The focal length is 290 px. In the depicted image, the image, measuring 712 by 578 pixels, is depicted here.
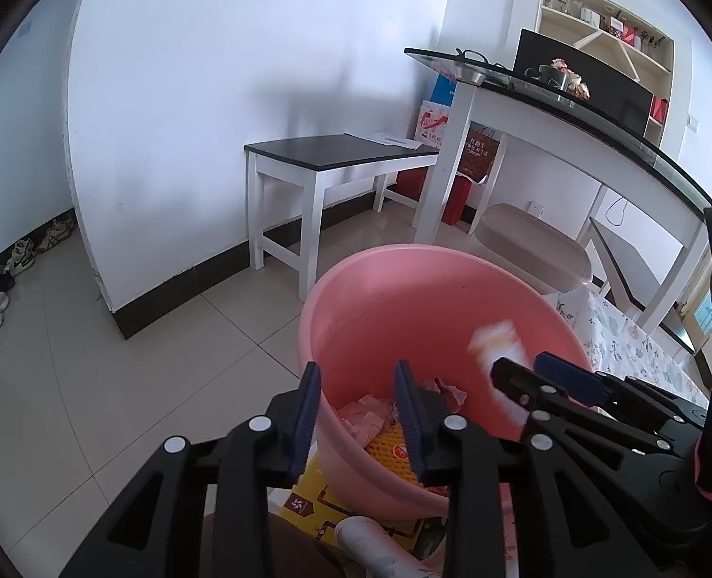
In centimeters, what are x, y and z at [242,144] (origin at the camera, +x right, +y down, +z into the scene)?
(-34.4, -43.8, 75.0)

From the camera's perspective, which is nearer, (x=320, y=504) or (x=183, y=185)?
(x=320, y=504)

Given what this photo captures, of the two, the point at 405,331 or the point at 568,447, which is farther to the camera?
the point at 405,331

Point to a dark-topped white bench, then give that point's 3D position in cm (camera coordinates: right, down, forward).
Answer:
[333, 165], at (-5.7, -31.3, 69.1)

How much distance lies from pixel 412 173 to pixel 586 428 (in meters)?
1.656

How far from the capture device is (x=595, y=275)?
1.371 metres

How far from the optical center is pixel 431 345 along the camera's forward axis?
301 mm

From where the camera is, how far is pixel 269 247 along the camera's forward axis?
0.935 m

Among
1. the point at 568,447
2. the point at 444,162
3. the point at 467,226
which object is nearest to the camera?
the point at 568,447

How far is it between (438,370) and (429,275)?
12.3 centimetres

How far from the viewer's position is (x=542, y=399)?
0.306 ft

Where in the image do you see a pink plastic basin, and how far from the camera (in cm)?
[408, 307], 27.3 cm

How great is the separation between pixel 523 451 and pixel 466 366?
9.73 inches

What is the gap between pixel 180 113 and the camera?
532 mm

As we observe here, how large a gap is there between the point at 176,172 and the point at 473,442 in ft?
2.726

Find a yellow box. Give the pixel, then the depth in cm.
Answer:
(310, 495), 26.9 cm

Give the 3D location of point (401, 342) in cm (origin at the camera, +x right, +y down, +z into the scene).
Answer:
(4.7, 5.5, 29.5)

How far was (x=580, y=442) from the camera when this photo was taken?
6.2cm

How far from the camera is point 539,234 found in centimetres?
52.5

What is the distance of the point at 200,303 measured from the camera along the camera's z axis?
2.748 feet
